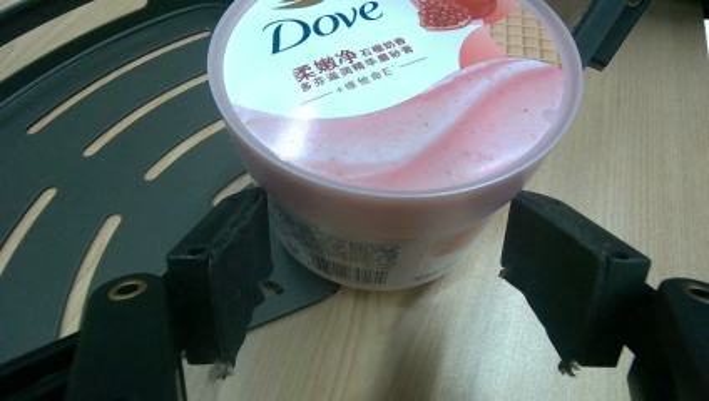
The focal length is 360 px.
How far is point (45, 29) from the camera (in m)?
0.239
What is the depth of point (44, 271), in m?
0.157
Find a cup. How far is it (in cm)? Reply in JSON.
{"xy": [397, 102], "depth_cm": 7.6}
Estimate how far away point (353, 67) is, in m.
0.080
